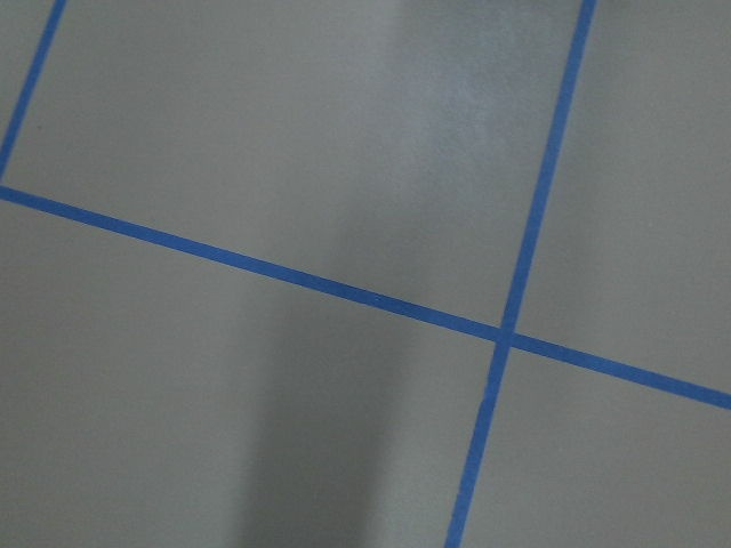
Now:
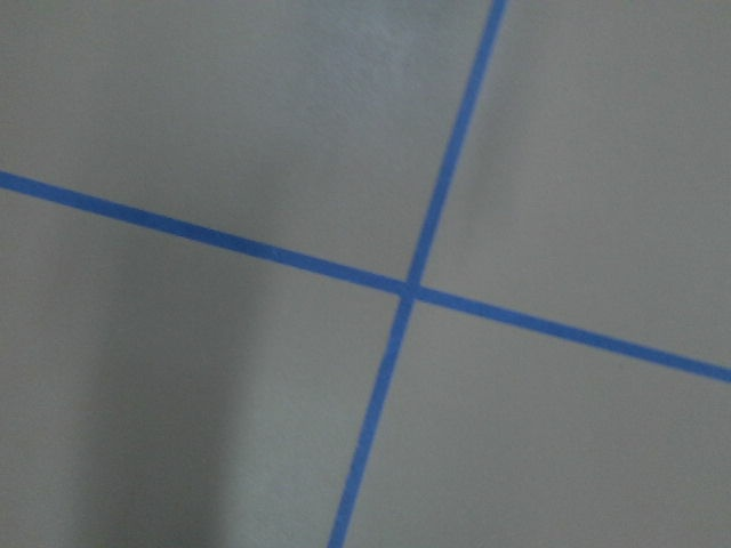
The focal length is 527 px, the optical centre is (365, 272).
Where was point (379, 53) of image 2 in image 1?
[464, 119]
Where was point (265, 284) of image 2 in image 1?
[365, 332]
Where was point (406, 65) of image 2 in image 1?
[489, 128]
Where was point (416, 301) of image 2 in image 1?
[510, 348]
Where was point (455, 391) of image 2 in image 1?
[555, 438]
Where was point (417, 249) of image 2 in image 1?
[509, 296]
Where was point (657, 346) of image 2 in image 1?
out of view
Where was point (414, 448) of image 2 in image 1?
[515, 496]
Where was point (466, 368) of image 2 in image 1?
[566, 415]
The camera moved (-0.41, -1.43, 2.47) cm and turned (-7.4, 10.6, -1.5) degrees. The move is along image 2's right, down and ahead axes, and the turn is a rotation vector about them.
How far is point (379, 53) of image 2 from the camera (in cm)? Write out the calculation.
Match in image 1: (464, 119)
Lens distortion: small
Corrected for the turn = (464, 119) rotated by (7.4, -10.6, 1.5) degrees = (372, 47)
Disparity in x = 372 - 379 = -7 px, too small to triangulate
Estimated depth ≈ 34.9 cm
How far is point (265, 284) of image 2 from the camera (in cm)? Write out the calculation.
Match in image 1: (365, 332)
Lens distortion: small
Corrected for the turn = (365, 332) rotated by (7.4, -10.6, 1.5) degrees = (266, 263)
Disparity in y = 263 - 284 = -21 px
Pixels from centre = 263 - 272 = -9 px
Depth = (focal length * move down - pixels from centre * move ahead) / disparity = (527 * (-1.43) - (-9) * 2.47) / (-21) = (-753.61 - (-22.23)) / (-21) = -731.38 / (-21) = 34.8 cm
